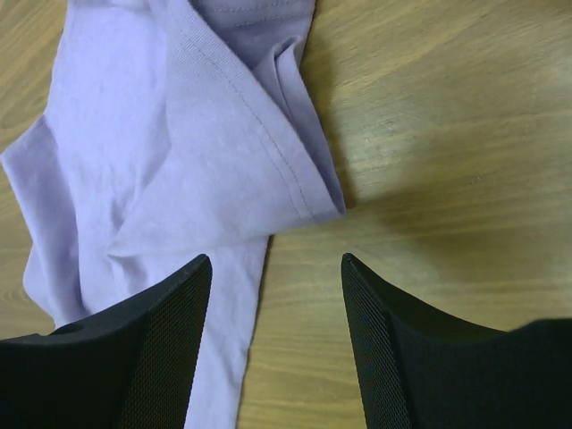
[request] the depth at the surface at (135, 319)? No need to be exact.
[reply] 8 cm.
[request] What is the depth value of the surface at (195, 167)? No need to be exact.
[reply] 19 cm.
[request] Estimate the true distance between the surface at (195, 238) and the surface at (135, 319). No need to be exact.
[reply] 12 cm.
